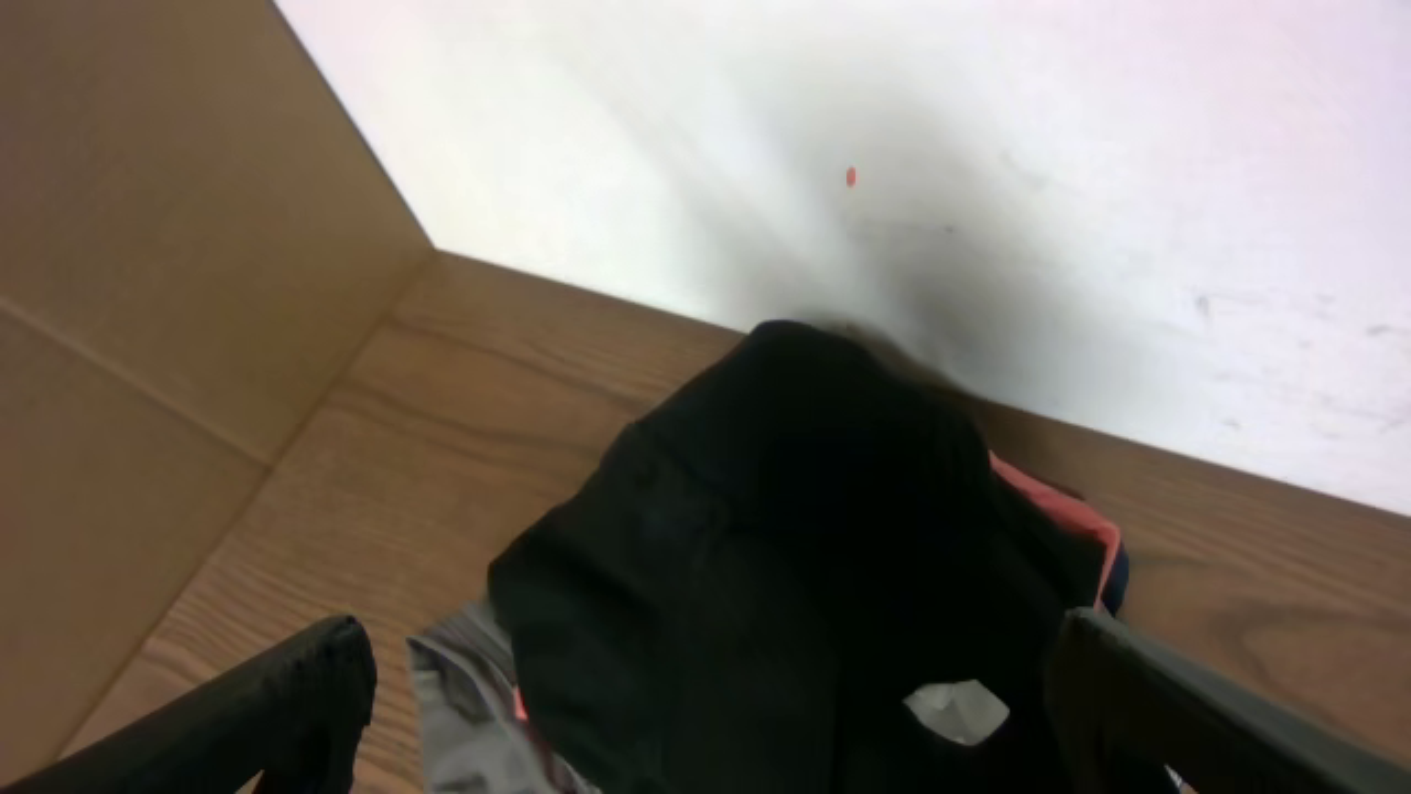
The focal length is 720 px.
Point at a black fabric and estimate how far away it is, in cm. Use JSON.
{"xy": [796, 563], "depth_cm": 28.6}
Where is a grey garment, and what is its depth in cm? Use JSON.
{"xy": [481, 753], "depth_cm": 30.7}
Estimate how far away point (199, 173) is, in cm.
41.1
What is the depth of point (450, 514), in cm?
48.4
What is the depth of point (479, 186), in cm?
50.8
